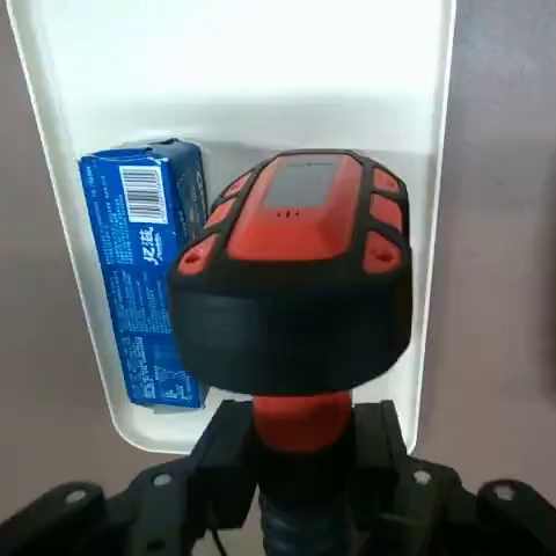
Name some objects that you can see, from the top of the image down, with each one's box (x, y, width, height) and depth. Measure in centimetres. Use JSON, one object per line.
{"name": "white plastic tray", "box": [8, 0, 447, 453], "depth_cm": 28.1}
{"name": "blue box", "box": [79, 139, 128, 269], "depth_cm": 26.0}

